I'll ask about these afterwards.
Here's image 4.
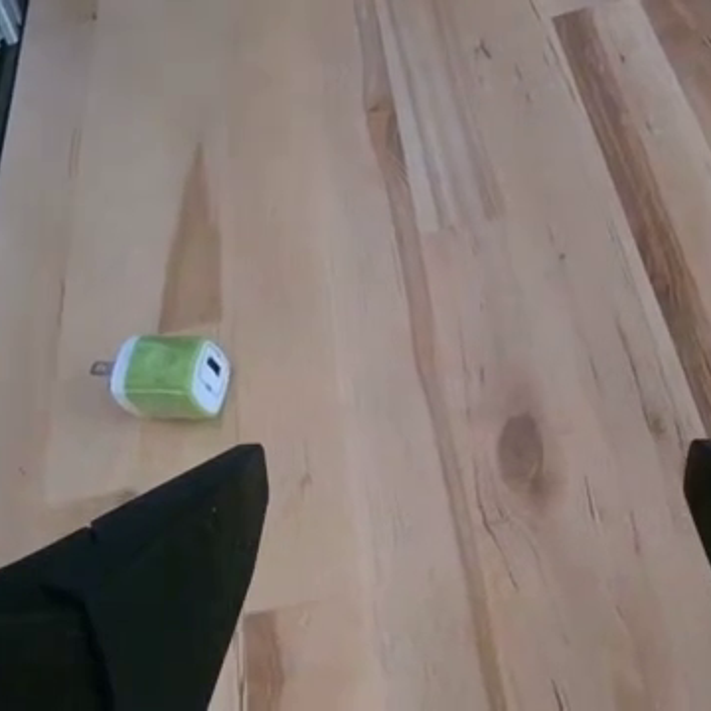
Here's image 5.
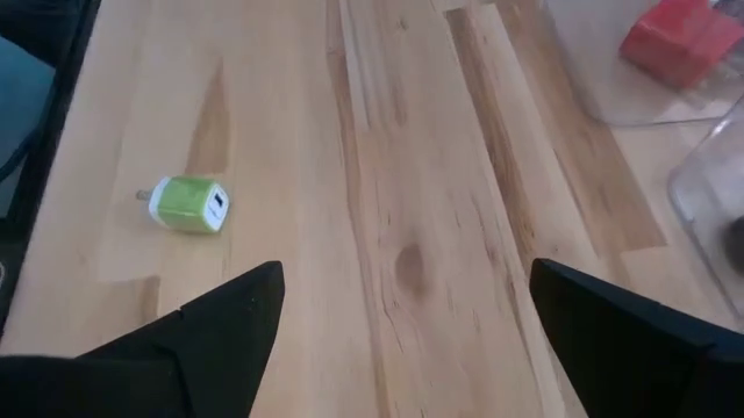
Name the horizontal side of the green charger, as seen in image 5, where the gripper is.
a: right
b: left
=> a: right
